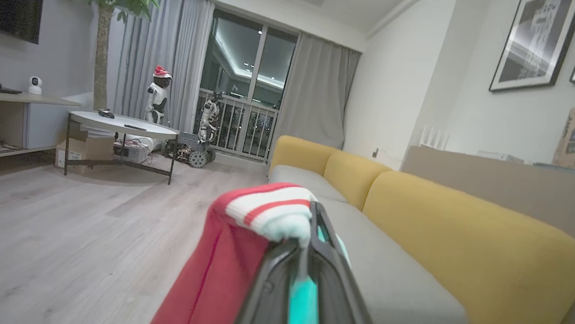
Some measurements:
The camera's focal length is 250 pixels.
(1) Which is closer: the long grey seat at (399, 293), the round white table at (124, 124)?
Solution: The long grey seat
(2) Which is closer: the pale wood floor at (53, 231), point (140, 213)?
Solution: The pale wood floor at (53, 231)
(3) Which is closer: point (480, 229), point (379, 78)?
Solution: Point (480, 229)
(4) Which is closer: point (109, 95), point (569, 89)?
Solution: Point (569, 89)
